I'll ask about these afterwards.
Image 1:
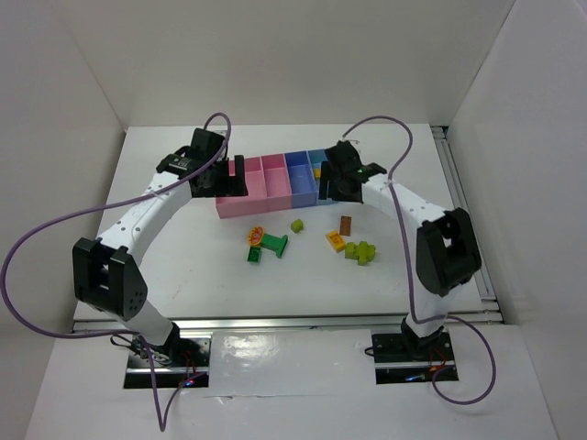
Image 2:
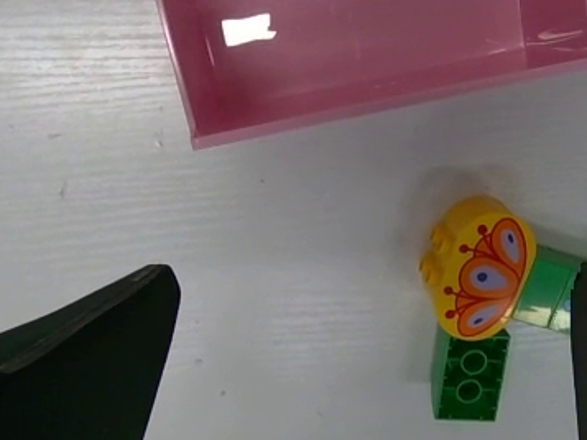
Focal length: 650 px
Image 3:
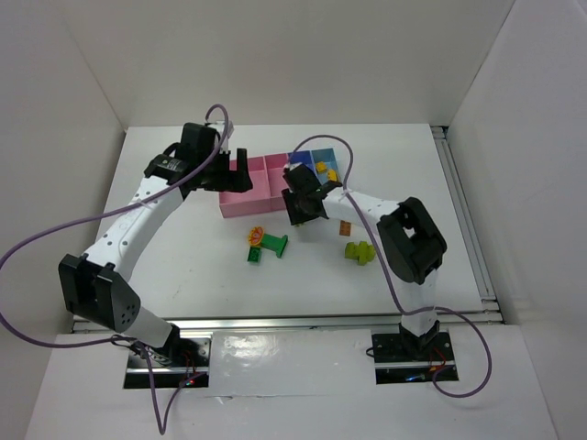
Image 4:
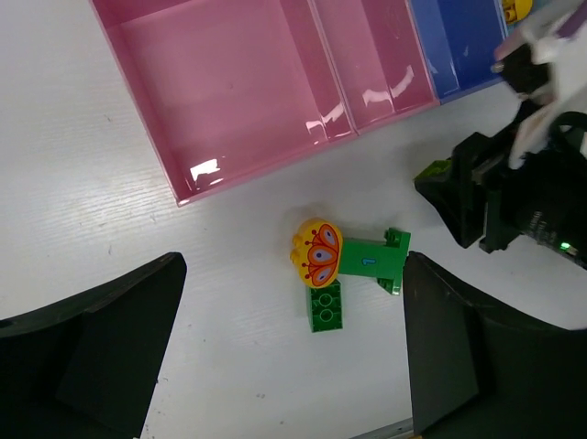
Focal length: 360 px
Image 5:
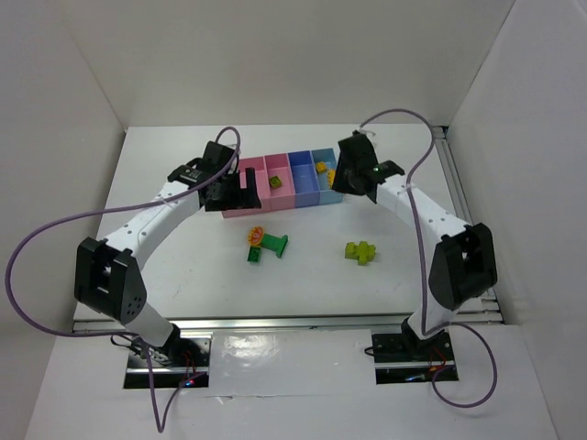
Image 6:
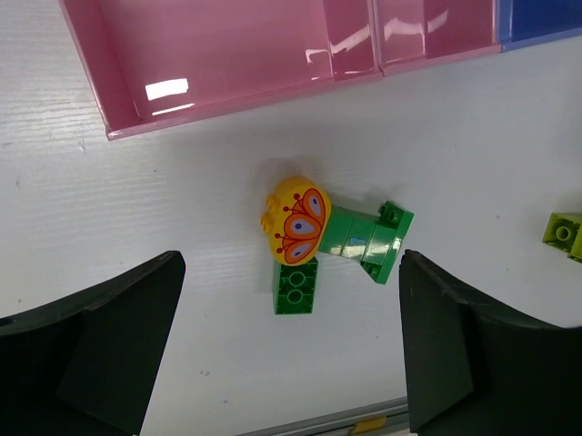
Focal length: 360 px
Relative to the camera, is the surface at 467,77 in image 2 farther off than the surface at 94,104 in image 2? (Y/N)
N
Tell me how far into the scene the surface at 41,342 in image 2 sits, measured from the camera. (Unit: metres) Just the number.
0.102
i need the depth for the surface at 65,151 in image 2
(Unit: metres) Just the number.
0.304
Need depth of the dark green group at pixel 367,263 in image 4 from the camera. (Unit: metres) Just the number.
0.344
